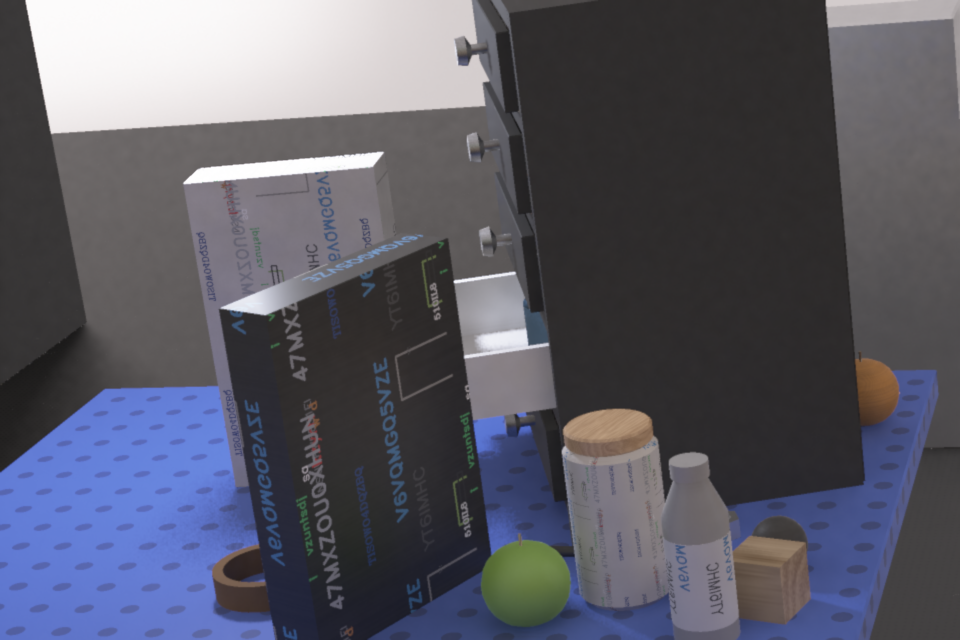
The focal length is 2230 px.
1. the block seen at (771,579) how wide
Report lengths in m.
0.06 m
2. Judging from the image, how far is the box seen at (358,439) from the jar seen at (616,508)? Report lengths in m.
0.21 m
